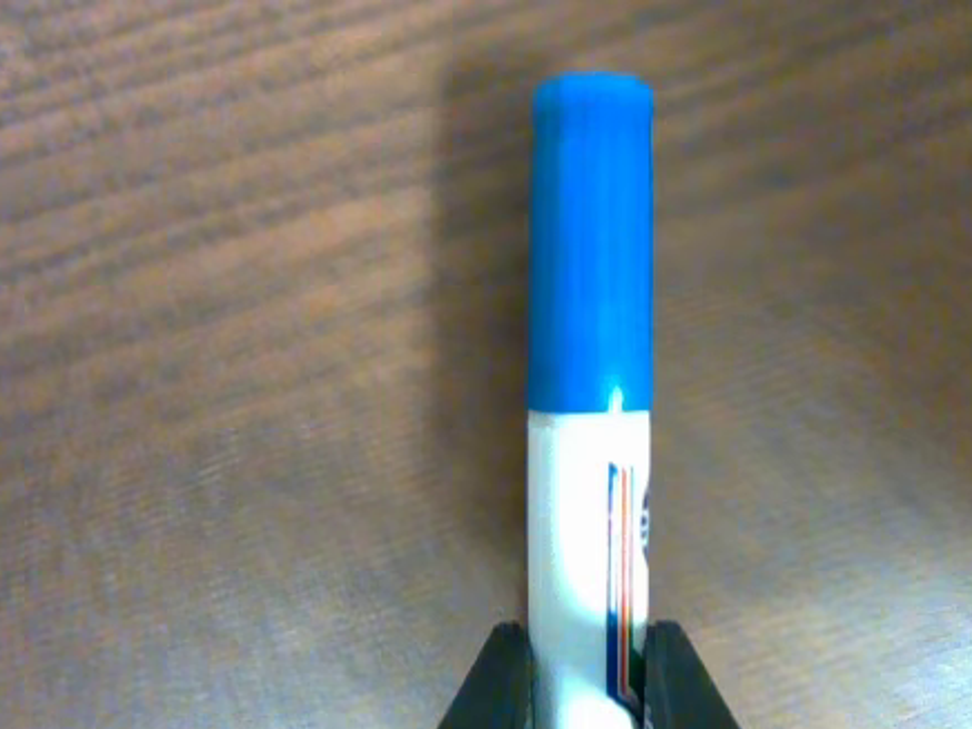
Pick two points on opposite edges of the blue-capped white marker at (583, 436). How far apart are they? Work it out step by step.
Actual size ≈ 1.4 cm
Edges: (529, 436), (649, 436)
Size in the image = 649 - 529 = 120 px
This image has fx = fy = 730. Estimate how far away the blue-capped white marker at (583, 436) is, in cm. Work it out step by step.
Distance from the camera = focal length · actual size / size in the image = 730 · 1.4 / 120 = 8.5 cm
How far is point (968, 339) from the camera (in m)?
0.104
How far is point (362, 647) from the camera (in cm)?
10.3
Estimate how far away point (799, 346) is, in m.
0.102
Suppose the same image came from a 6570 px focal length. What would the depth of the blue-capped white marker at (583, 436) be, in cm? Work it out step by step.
Distance from the camera = focal length · actual size / size in the image = 6570 · 1.4 / 120 = 76.7 cm
